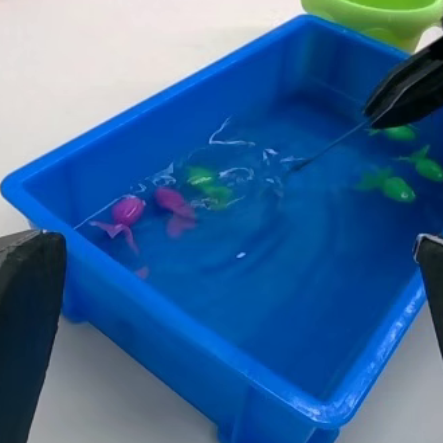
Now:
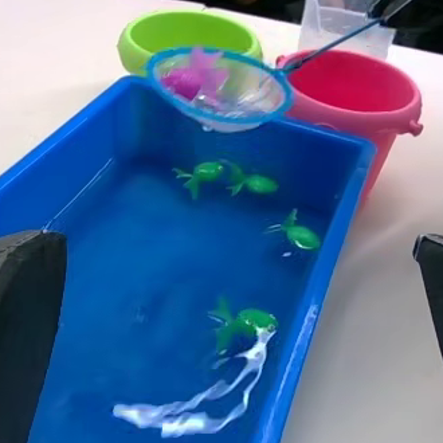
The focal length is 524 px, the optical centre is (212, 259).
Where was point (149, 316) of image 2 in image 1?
[279, 246]
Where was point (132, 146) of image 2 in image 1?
[293, 86]
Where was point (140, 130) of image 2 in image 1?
[304, 70]
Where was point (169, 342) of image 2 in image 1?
[293, 274]
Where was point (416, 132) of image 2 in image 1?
out of view
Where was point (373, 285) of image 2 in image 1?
out of view
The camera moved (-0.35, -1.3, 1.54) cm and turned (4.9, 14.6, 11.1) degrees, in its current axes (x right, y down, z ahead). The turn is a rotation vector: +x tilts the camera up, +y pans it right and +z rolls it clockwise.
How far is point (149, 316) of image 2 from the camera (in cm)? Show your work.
Match in image 1: (279, 246)
Lens distortion: small
Without the rotation = (279, 246) rotated by (-4.9, -14.6, -11.1) degrees = (146, 291)
Shift in y = 291 - 316 = -25 px
Pixels from centre = 291 - 259 = 32 px
Depth = (focal length * move down - pixels from centre * move ahead) / shift = (524 * (-1.3) - 32 * 1.54) / (-25) = (-681.2 - 49.28) / (-25) = -730.48 / (-25) = 29.2 cm
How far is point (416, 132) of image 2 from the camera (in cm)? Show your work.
Match in image 1: out of view, so can't triangulate
Estimated depth ≈ 34.4 cm
